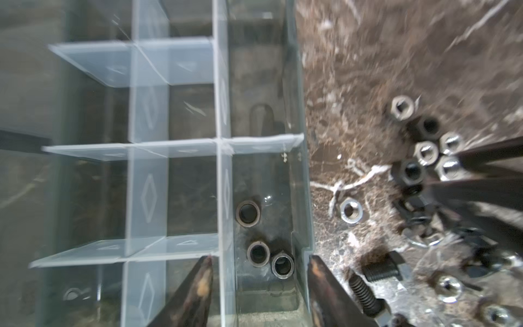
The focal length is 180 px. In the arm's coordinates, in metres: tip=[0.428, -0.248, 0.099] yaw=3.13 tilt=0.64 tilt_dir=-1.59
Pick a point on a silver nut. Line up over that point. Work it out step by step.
Silver nut: at (402, 106)
Where the gripper would land: (259, 234)
Error right in the picture ≈ 0.149 m
Error up in the picture ≈ 0.120 m
Picture right, in the arm's axes = (cos(yaw), sin(yaw)) = (cos(3.13), sin(3.13)) = (-1.000, 0.012)
Picture up, in the arm's axes = (-sin(yaw), cos(yaw)) = (-0.012, -1.000)
Move = error right × picture right + error up × picture up = 0.149 × (-1.000, 0.012) + 0.120 × (-0.012, -1.000) = (-0.150, -0.118) m
New position = tip + move = (0.428, -0.248) + (-0.150, -0.118) = (0.278, -0.366) m
Distance to move = √((-0.150)² + (-0.118)²) = 0.191 m
Lined up already (within 0.02 m)? 0.191 ≥ 0.02, so no
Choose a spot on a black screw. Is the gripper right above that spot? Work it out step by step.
Black screw: at (393, 267)
Where the gripper would land: (259, 234)
Error right in the picture ≈ 0.118 m
Error up in the picture ≈ -0.024 m
Picture right, in the arm's axes = (cos(yaw), sin(yaw)) = (cos(3.13), sin(3.13)) = (-1.000, 0.012)
Picture up, in the arm's axes = (-sin(yaw), cos(yaw)) = (-0.012, -1.000)
Move = error right × picture right + error up × picture up = 0.118 × (-1.000, 0.012) + (-0.024) × (-0.012, -1.000) = (-0.118, 0.025) m
New position = tip + move = (0.428, -0.248) + (-0.118, 0.025) = (0.310, -0.223) m
Distance to move = √((-0.118)² + 0.025²) = 0.121 m
Lined up (within 0.02 m)? 0.121 ≥ 0.02, so no
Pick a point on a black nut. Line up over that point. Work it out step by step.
Black nut: at (423, 127)
Where the gripper would land: (259, 234)
Error right in the picture ≈ 0.168 m
Error up in the picture ≈ 0.098 m
Picture right, in the arm's axes = (cos(yaw), sin(yaw)) = (cos(3.13), sin(3.13)) = (-1.000, 0.012)
Picture up, in the arm's axes = (-sin(yaw), cos(yaw)) = (-0.012, -1.000)
Move = error right × picture right + error up × picture up = 0.168 × (-1.000, 0.012) + 0.098 × (-0.012, -1.000) = (-0.169, -0.096) m
New position = tip + move = (0.428, -0.248) + (-0.169, -0.096) = (0.259, -0.344) m
Distance to move = √((-0.169)² + (-0.096)²) = 0.194 m
Lined up already (within 0.02 m)? 0.194 ≥ 0.02, so no
